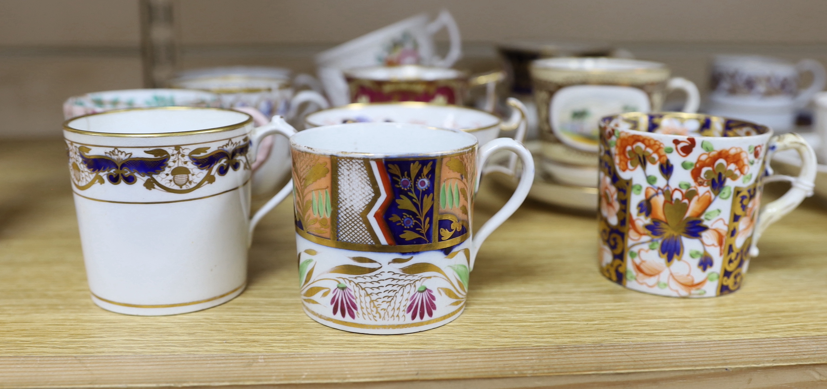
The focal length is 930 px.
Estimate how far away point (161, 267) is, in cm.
31.5
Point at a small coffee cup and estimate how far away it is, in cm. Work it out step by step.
Pixel: (391, 222)
Edge pixels: (324, 324), (451, 130)
Apparent size = √((451 − 324)² + (324 − 130)²) = 232 px
Real size ≈ 7.5 cm
Depth = focal length × real size ÷ apparent size = 930 × 7.5 ÷ 232 = 30.1 cm
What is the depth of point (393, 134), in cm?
34.2
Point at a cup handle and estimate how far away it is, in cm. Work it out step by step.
Pixel: (515, 196)
Edge pixels: (472, 268), (517, 141)
Apparent size = √((517 − 472)² + (268 − 141)²) = 135 px
Real size ≈ 4.7 cm
Depth = focal length × real size ÷ apparent size = 930 × 4.7 ÷ 135 = 32.4 cm
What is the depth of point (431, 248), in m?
0.302
